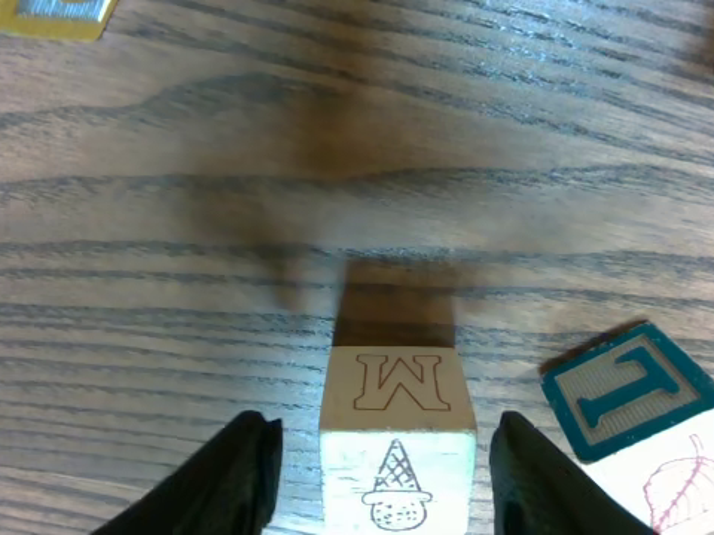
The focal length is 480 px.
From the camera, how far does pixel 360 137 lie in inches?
3.89

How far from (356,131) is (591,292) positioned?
0.211 ft

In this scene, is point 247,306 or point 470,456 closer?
point 470,456

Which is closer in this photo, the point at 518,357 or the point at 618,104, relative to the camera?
the point at 618,104

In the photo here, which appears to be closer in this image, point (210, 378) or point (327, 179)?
point (327, 179)

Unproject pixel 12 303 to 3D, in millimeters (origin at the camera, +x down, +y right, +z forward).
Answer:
(9, -83, 118)

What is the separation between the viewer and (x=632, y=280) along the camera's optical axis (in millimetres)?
108

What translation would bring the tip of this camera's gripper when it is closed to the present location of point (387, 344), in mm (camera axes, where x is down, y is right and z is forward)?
(-15, 6, 22)

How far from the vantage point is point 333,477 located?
0.298 ft

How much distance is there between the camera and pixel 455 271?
0.109 meters

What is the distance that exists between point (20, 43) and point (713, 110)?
137mm

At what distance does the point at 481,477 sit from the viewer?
0.133 meters

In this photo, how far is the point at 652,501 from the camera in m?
0.093

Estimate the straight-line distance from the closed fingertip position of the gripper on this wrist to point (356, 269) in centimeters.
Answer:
3.7

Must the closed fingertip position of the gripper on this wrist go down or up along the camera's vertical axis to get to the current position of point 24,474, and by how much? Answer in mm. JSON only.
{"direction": "down", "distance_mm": 26}

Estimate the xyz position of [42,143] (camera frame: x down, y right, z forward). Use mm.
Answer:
(-26, -66, 103)

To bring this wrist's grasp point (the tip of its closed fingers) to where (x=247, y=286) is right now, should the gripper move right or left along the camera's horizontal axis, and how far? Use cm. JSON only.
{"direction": "left", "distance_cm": 2.7}

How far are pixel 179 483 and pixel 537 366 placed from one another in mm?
85

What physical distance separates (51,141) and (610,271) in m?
0.125

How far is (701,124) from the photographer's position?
94 millimetres

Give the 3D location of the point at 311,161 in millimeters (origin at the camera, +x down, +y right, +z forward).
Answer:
(-22, -9, 101)

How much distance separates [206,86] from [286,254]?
0.038 meters

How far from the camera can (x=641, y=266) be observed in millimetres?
106

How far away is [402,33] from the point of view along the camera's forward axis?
0.091 m

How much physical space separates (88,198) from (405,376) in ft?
0.260
